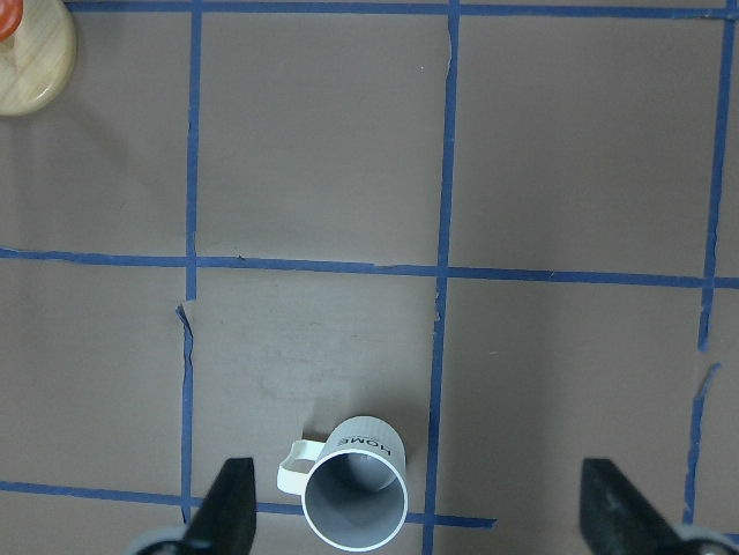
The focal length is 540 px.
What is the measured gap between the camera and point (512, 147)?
47.9cm

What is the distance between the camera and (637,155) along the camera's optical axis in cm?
47.3

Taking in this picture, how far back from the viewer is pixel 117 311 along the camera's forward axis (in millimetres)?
517

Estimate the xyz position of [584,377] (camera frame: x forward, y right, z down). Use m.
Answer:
(0.499, 0.190, 0.093)

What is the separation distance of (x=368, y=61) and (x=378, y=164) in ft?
0.295

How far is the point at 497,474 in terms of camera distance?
51.2 centimetres

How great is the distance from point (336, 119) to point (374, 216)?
0.093 meters

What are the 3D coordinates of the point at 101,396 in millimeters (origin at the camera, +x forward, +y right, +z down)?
(527, -271, 116)

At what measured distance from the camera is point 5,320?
52.3 centimetres

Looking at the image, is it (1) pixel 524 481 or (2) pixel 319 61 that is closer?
(2) pixel 319 61

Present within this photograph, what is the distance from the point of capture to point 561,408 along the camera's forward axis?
1.651 ft

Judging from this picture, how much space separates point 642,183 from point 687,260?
81 mm

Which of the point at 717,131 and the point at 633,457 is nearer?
the point at 717,131

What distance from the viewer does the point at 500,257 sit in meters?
0.491

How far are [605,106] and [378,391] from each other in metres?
0.326

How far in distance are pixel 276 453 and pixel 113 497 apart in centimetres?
17.1

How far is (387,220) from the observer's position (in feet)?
1.619

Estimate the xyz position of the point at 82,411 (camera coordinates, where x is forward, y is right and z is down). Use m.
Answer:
(0.529, -0.291, 0.131)

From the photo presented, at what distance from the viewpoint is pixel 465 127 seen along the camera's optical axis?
480 millimetres

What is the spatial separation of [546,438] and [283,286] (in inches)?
11.22
